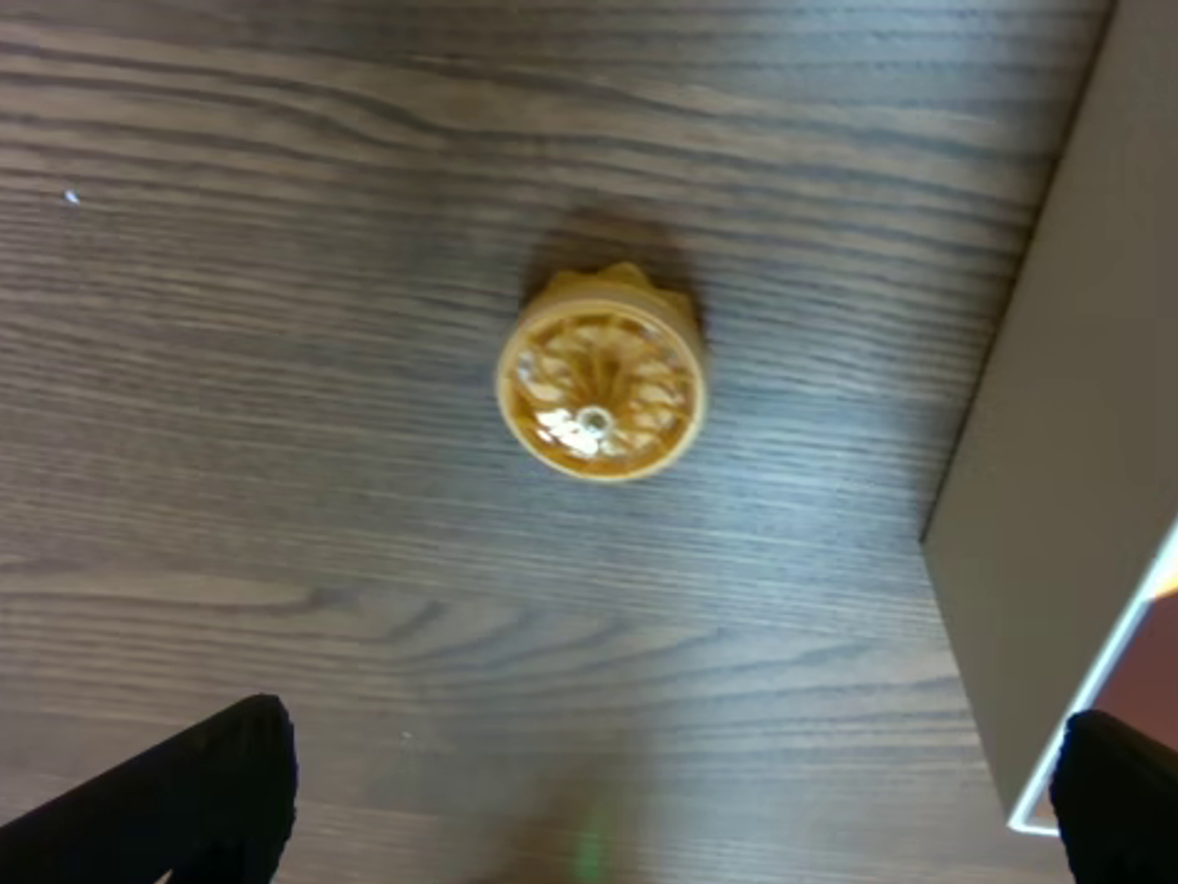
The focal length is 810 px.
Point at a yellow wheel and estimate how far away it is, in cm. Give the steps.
Location: (603, 359)
Opposite edges: (496, 372), (703, 372)
Size in pixels = 703 - 496 = 207 px
Physical size: about 4.9 cm
Depth = focal length * physical size / size in pixels = 810 * 4.9 / 207 = 19.2 cm
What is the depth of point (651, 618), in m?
0.266
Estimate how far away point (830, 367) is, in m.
0.214
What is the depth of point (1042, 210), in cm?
19.0
